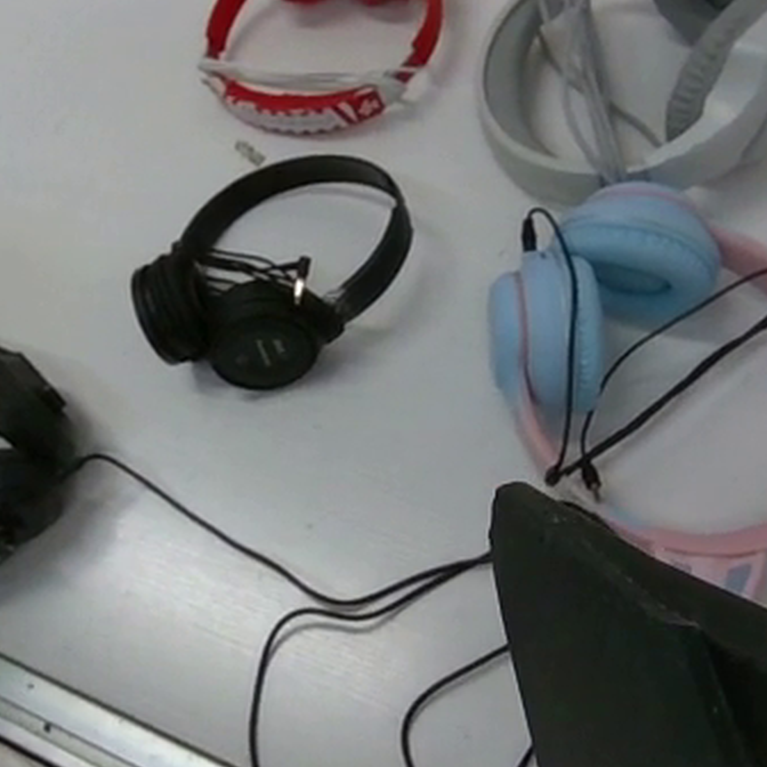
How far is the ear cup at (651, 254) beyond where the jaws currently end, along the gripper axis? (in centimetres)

Roughly 27.1cm ahead of the tips.

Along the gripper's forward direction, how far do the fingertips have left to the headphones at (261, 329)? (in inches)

The headphones at (261, 329) is 11.1in ahead.

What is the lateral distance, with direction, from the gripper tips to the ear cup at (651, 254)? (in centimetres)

20.5cm right to line up with the ear cup at (651, 254).

